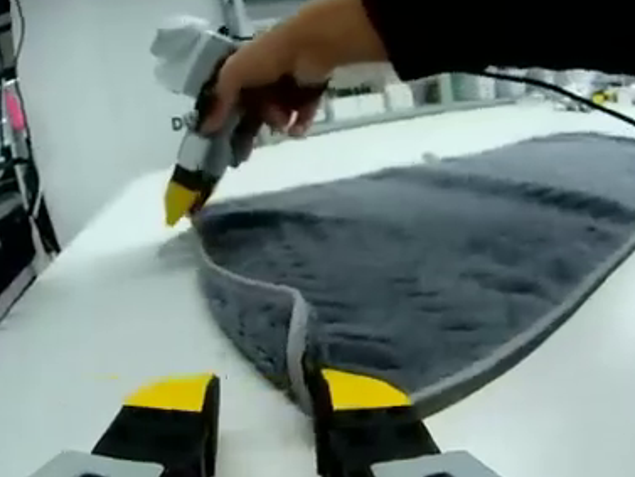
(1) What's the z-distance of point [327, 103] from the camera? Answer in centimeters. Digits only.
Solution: 261.6
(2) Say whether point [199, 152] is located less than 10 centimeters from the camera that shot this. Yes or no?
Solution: no
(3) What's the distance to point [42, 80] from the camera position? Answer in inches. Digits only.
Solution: 72.3
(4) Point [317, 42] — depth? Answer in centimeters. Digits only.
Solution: 23.2
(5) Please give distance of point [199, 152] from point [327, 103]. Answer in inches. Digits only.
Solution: 99.3
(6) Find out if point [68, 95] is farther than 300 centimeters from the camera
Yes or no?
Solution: no
